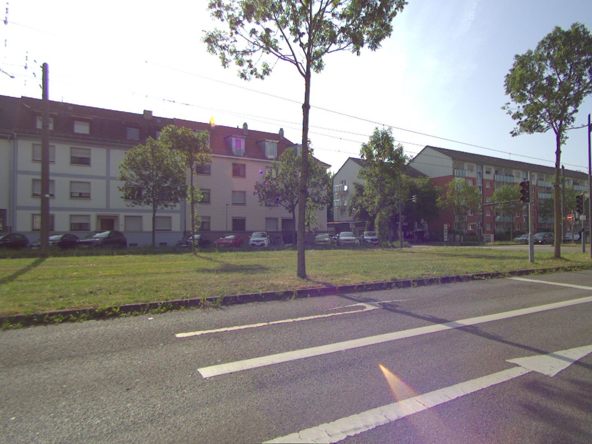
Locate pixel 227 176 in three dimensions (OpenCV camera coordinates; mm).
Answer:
(-7823, -4952, 41609)

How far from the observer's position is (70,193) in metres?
34.0

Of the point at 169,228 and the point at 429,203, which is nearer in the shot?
the point at 169,228

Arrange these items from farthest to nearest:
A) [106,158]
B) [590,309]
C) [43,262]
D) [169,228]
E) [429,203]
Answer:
[429,203] > [169,228] > [106,158] > [43,262] > [590,309]

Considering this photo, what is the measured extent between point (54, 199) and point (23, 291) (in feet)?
102

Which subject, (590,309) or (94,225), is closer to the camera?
(590,309)

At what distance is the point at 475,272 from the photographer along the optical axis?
1093 cm

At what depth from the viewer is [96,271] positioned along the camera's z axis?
10.6 metres

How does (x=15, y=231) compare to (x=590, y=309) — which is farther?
(x=15, y=231)

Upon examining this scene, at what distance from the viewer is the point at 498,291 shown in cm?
832

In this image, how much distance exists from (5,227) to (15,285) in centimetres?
3053

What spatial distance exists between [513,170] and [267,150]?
59.2 metres

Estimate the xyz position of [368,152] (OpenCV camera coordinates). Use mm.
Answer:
(5056, -4630, 25311)

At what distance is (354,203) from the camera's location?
2346 inches

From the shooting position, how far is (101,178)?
35137mm

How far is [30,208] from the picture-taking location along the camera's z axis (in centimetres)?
3231

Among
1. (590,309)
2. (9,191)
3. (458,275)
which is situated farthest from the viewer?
(9,191)

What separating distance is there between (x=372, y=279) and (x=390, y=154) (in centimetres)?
1828

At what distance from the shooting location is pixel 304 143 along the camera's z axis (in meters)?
9.58

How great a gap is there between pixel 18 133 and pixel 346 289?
117 ft

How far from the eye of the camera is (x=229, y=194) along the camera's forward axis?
41.7m

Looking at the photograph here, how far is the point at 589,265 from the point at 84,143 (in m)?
38.5

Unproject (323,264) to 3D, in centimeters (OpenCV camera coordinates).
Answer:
(99, 144, 1285)
